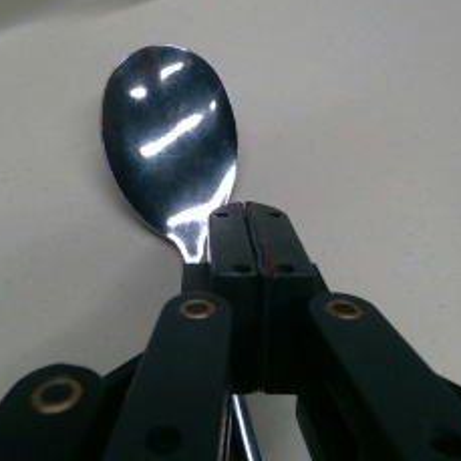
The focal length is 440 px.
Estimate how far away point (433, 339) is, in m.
0.111
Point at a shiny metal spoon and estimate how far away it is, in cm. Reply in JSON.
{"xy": [168, 117], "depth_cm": 10.1}
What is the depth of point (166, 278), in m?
0.108
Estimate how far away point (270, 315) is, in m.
0.076
